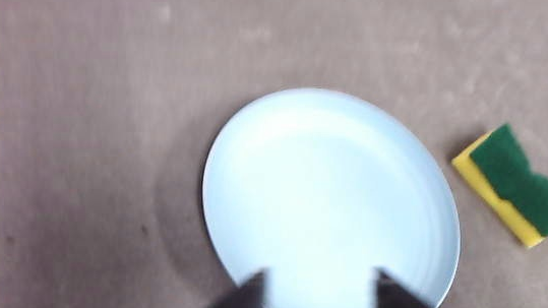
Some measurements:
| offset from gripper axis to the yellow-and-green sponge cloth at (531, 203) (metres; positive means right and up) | [0.19, -0.08] |
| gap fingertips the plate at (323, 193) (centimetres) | 23 |
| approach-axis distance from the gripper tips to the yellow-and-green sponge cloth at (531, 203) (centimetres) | 27 |
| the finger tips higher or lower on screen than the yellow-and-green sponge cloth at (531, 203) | lower |
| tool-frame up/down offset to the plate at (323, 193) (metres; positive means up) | -0.06 |
